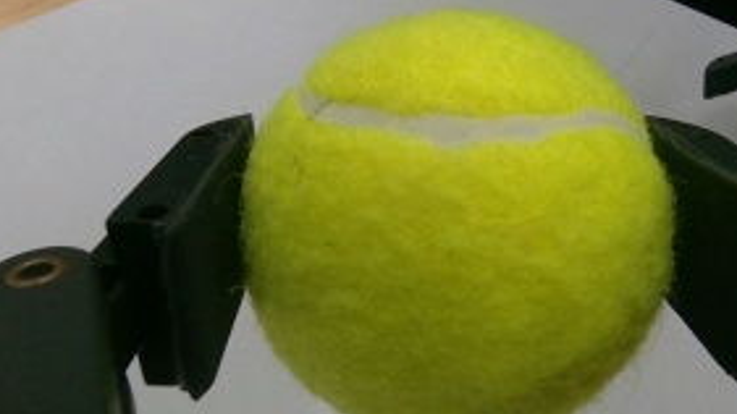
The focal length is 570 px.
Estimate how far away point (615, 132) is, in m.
0.068
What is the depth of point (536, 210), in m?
0.061
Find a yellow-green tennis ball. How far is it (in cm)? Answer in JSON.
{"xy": [457, 195], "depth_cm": 5.9}
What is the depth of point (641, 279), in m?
0.070
